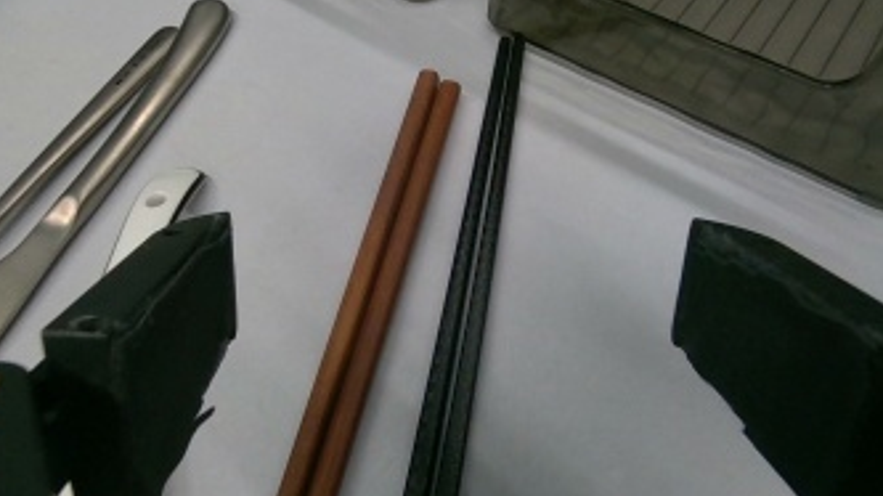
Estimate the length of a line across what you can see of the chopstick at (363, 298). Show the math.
True size ~ 1.3 cm
Endpoints: (347, 293), (392, 308)
Size in pixels = sqrt((392 - 347)**2 + (308 - 293)**2) = 47 px
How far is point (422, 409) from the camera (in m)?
0.142
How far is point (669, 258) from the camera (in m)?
0.164
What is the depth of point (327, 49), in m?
0.223
